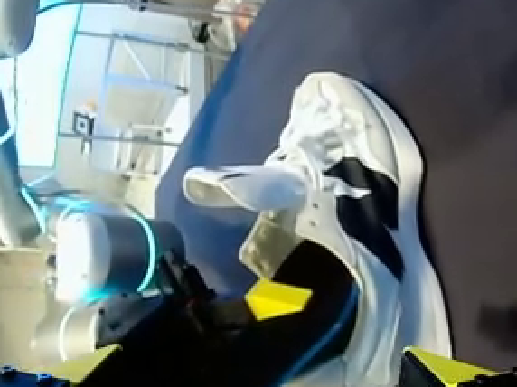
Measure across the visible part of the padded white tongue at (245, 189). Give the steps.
True size ≈ 8.3 cm
Endpoints: (183, 189), (306, 189)
Size in the image = 306 - 183 = 123 px
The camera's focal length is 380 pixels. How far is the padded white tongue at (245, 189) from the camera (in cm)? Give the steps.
Depth = focal length · true size / size in the image = 380 · 8.3 / 123 = 25.6 cm
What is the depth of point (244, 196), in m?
0.231
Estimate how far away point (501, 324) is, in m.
0.208
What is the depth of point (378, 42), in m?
0.331
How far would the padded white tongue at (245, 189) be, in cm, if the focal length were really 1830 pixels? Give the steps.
Depth = focal length · true size / size in the image = 1830 · 8.3 / 123 = 123.5 cm
